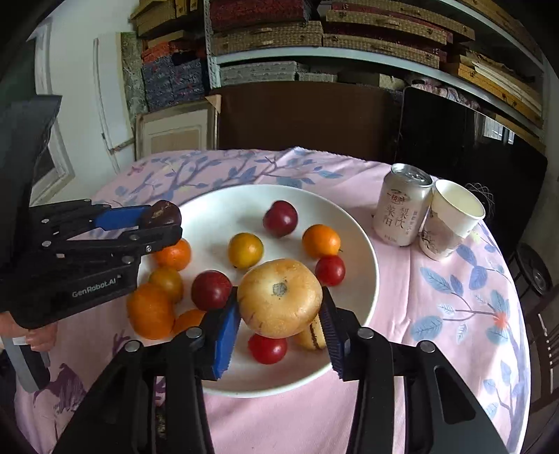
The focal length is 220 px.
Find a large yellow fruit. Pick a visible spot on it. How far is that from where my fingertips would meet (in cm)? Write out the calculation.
Where the fingertips would meet: pixel (282, 297), depth ≈ 12.9 cm
Large yellow fruit: pixel (280, 299), depth ≈ 9.9 cm
Forward = object depth − fingertip depth = 9.9 − 12.9 = -3.0 cm
Right of the fingertips ≈ -0.2 cm
Down from the fingertips ≈ -0.8 cm
Straight-line distance = √(forward² + right² + down²) = √((-3.0)² + (-0.2)² + (-0.8)²) = 3.1 cm
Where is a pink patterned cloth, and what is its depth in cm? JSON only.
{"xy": [454, 314], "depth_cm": 16.1}
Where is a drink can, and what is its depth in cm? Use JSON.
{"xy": [402, 210], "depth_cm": 21.1}
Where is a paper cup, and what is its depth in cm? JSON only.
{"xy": [450, 224], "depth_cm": 17.9}
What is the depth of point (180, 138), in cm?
100.9
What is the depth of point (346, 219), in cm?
23.5
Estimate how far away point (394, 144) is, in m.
0.796
